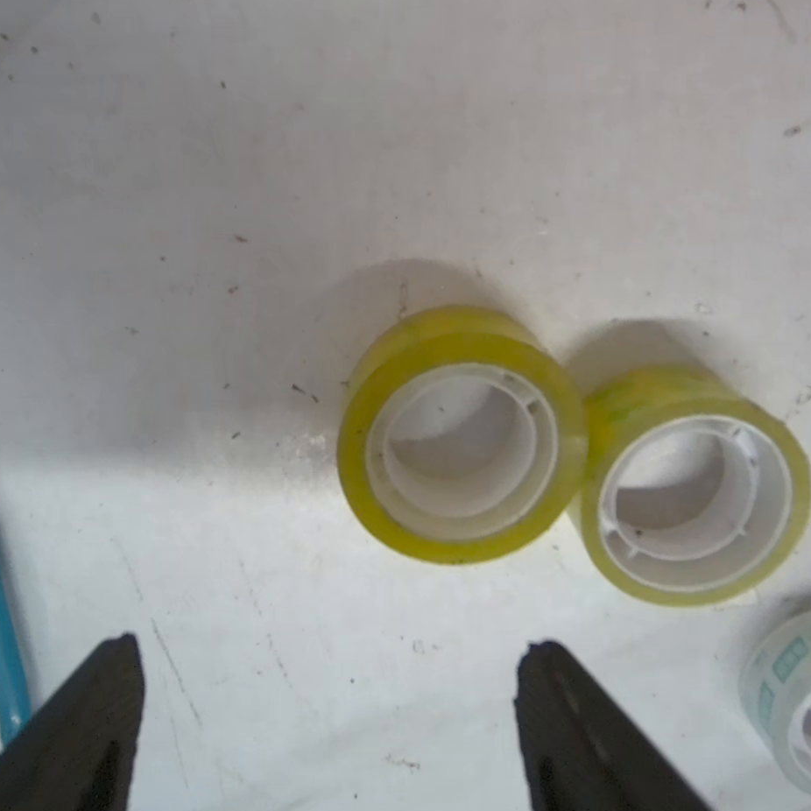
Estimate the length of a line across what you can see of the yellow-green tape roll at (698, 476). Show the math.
Physical size ≈ 4.4 cm
Edge pixels: (585, 479), (810, 494)
Apparent size = √((810 - 585)² + (494 - 479)²) = 225 px
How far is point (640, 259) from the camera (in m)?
0.117
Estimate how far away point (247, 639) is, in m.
0.148
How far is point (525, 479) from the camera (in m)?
0.121
